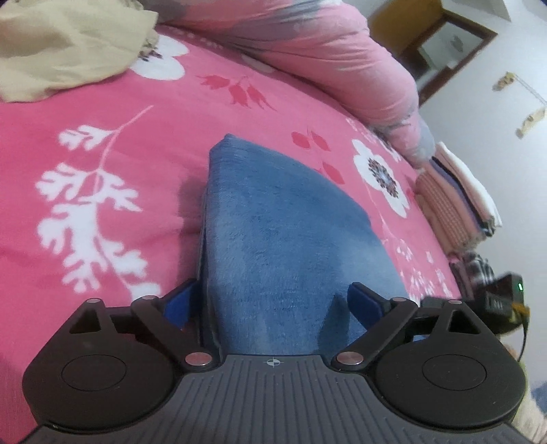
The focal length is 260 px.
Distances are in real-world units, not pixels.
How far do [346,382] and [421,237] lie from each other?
60.1cm

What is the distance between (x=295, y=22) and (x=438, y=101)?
2020 millimetres

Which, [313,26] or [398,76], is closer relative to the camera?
[313,26]

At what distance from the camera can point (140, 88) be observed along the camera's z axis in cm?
23.5

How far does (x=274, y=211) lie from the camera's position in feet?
0.533

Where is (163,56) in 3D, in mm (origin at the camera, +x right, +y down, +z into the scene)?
(-171, -262, 309)

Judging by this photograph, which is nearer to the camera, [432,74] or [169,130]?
[169,130]

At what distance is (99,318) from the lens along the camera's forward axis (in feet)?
0.238

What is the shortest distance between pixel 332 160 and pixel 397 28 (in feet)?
8.149

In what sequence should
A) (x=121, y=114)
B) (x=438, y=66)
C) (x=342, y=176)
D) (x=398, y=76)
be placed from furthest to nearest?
(x=438, y=66), (x=398, y=76), (x=342, y=176), (x=121, y=114)

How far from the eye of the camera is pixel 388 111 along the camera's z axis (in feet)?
2.461

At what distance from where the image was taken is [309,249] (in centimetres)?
16.5

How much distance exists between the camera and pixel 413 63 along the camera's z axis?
2.199m

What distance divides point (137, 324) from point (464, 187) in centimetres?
84.1

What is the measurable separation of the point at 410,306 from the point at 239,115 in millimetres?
321

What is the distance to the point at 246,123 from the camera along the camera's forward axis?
332mm

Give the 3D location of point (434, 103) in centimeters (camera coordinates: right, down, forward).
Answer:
(141.1, -105.7, 173.9)

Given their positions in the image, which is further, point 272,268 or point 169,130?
point 169,130

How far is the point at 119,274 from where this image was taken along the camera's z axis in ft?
0.396

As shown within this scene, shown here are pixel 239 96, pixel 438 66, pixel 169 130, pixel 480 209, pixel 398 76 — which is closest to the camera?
pixel 169 130

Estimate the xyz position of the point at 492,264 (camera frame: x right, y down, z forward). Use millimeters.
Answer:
(1415, 263, 1194)

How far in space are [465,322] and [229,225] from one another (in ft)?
0.404

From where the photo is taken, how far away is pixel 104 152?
0.158m
